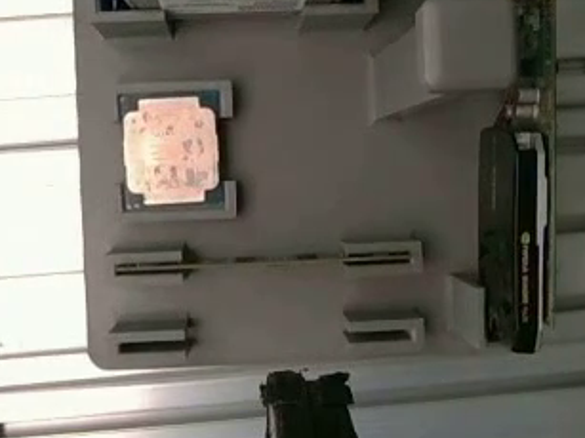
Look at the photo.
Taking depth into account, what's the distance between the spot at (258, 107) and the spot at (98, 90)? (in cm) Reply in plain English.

Taking depth into account, the spot at (258, 107) and the spot at (98, 90) are 7.8 cm apart.

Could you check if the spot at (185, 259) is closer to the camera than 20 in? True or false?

True.

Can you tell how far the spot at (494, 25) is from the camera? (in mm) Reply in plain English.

Relative to the camera, the spot at (494, 25) sits at a depth of 227 mm.

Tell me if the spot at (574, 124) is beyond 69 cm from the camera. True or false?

False.

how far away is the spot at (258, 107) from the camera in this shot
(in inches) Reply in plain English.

From the lens, the spot at (258, 107) is about 14.3 in away.

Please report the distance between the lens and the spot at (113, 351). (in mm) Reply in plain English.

The distance from the camera to the spot at (113, 351) is 346 mm.

